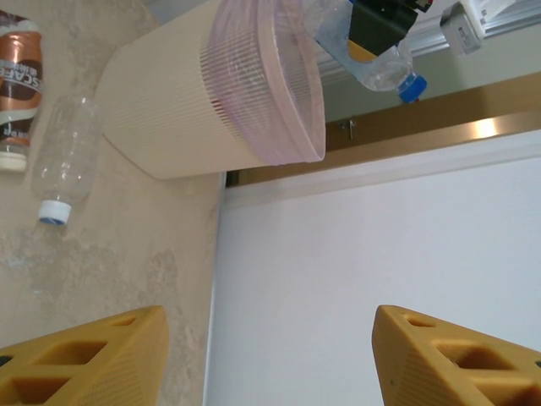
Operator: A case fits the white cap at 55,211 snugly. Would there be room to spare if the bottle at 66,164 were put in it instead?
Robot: no
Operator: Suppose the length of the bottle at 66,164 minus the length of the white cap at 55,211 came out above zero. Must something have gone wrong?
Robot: no
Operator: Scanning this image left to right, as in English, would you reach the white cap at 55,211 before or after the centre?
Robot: before
